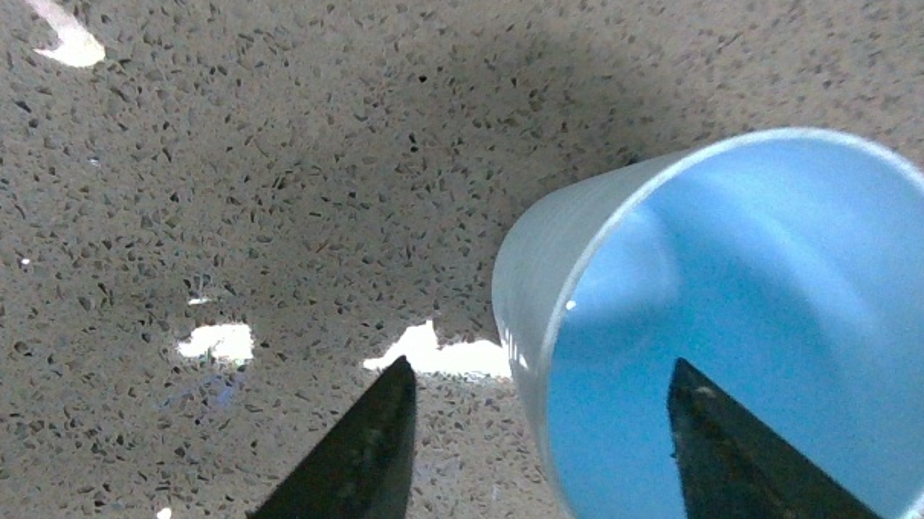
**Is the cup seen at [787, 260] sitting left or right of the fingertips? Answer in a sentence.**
To reach the cup seen at [787, 260], the hand has to go right.

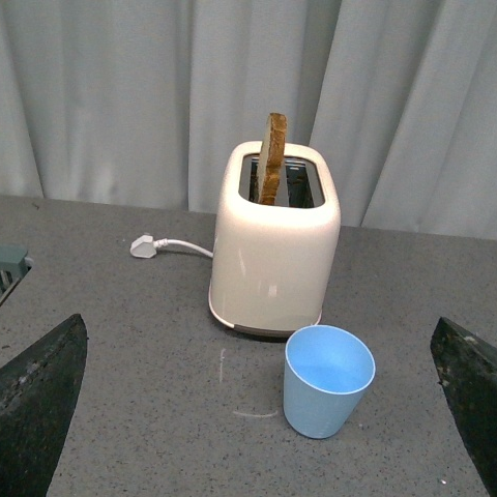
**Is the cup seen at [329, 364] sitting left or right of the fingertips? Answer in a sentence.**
To reach the cup seen at [329, 364], the hand has to go right.

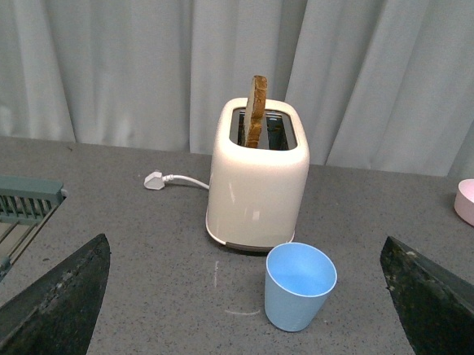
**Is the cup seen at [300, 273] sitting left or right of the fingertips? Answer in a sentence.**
To reach the cup seen at [300, 273], the hand has to go right.

